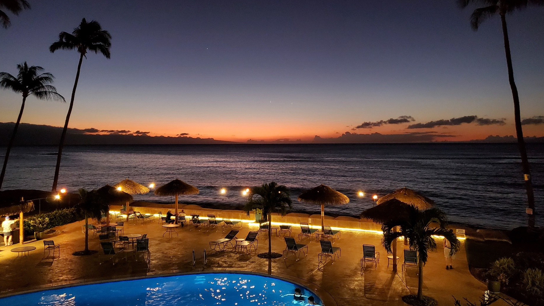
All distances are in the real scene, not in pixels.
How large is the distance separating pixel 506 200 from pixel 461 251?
30.0m

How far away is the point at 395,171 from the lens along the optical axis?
62.1 m

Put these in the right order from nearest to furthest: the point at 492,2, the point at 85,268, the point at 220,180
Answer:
the point at 85,268
the point at 492,2
the point at 220,180

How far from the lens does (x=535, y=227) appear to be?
13257 mm

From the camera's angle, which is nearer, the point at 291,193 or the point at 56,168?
the point at 56,168

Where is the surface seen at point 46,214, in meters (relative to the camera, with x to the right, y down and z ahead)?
(-9.77, 2.66, 14.02)

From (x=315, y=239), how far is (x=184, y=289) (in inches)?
224

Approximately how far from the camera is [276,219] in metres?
15.6

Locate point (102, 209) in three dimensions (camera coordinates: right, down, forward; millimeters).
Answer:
(-5620, 1865, 10724)

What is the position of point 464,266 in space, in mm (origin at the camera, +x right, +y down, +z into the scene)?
(5727, 3371, 9704)

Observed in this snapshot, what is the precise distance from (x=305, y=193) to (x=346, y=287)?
5.54m

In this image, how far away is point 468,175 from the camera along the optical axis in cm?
5423

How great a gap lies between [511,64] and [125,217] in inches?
770

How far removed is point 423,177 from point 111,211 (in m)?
49.0

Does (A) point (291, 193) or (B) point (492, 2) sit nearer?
(B) point (492, 2)

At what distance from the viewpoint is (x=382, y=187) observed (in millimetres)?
43493

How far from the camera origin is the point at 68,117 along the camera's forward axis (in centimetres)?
2145

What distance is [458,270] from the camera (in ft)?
30.7

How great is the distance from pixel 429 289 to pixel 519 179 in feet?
178

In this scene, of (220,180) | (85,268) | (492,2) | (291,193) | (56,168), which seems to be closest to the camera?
(85,268)

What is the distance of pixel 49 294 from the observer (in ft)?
27.3

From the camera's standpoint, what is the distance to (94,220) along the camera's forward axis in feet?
50.4

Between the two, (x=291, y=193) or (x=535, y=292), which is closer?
(x=535, y=292)
